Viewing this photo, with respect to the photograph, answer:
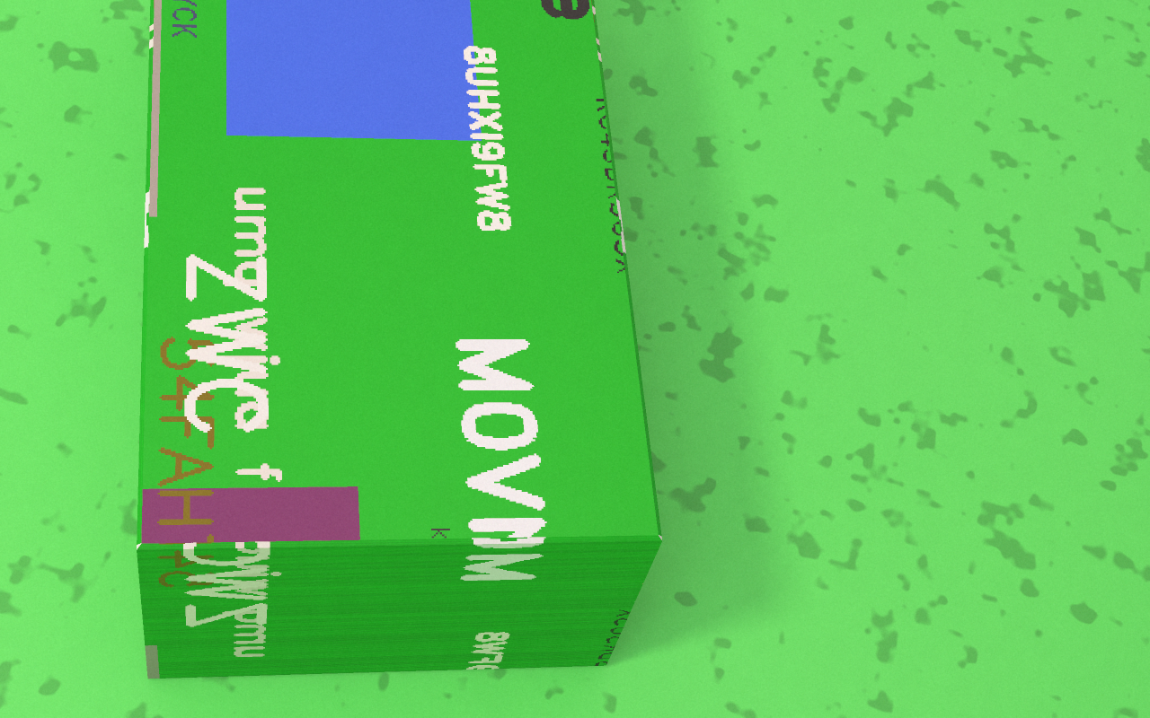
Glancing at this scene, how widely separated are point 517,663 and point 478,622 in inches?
0.95

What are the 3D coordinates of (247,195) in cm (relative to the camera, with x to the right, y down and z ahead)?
(-6.3, -3.1, 36.8)

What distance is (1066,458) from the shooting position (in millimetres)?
439

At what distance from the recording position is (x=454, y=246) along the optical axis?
369 mm

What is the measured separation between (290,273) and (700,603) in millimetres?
114

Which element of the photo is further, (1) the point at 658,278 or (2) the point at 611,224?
(1) the point at 658,278

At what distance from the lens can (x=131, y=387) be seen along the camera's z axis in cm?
41.1

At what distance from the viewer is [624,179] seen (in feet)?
1.511

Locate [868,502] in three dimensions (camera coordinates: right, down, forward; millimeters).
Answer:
(65, 32, 425)

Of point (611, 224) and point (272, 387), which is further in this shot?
point (611, 224)

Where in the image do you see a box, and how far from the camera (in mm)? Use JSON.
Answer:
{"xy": [385, 342], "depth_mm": 356}

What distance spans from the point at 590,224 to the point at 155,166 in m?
0.084

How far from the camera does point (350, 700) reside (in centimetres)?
38.3

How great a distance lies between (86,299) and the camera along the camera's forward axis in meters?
0.421

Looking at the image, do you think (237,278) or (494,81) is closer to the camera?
(237,278)

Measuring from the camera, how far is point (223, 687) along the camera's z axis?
0.380m

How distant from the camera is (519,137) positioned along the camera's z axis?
385 mm

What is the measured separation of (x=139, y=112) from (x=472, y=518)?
0.530 feet
